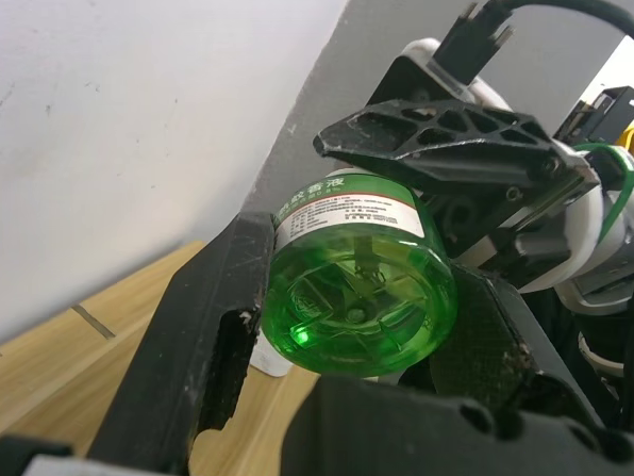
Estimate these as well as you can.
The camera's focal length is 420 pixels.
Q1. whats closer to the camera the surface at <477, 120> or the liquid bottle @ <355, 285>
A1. liquid bottle @ <355, 285>

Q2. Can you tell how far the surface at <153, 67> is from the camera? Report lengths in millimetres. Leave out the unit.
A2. 375

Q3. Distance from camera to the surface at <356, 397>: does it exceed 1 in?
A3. yes

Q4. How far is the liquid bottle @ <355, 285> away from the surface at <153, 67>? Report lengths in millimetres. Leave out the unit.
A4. 368

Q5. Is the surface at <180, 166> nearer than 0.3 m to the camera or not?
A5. no

